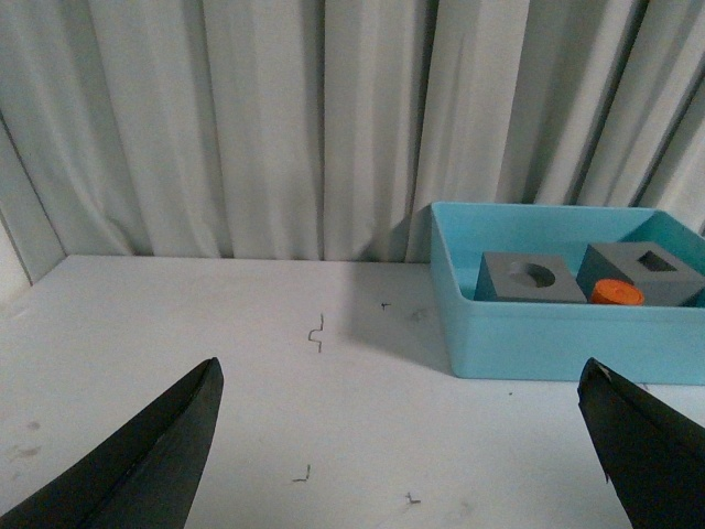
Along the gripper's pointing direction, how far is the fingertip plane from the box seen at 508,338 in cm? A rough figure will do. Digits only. 26
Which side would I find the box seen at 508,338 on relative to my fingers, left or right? right
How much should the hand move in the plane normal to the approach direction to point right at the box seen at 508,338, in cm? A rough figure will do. right by 14, down by 20
